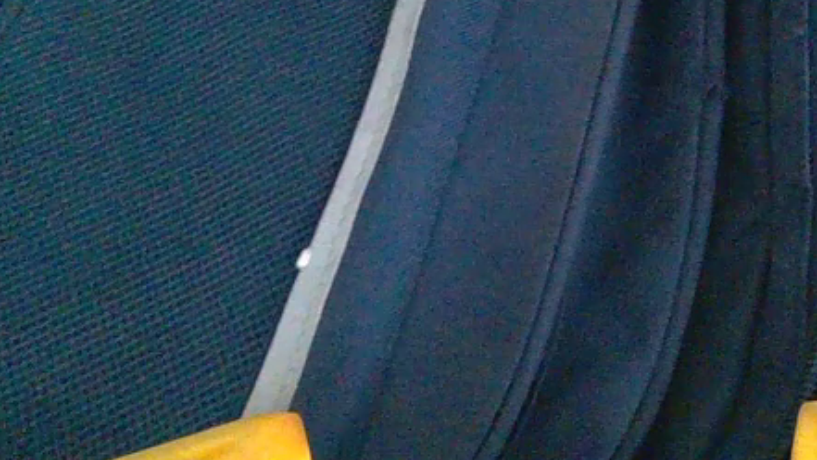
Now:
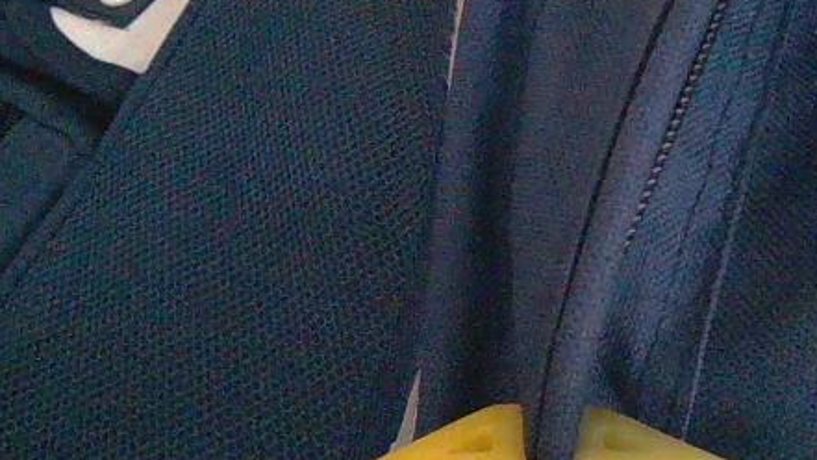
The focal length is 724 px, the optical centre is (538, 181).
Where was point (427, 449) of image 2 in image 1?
on the gripper
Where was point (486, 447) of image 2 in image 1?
on the gripper
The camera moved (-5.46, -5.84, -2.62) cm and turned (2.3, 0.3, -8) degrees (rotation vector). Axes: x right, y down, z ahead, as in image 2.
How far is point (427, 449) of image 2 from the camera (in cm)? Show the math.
In image 1: it moves with the camera, so can't triangulate
Depth ≈ 7.8 cm
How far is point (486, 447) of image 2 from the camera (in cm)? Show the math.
In image 1: it moves with the camera, so can't triangulate
Depth ≈ 8.0 cm
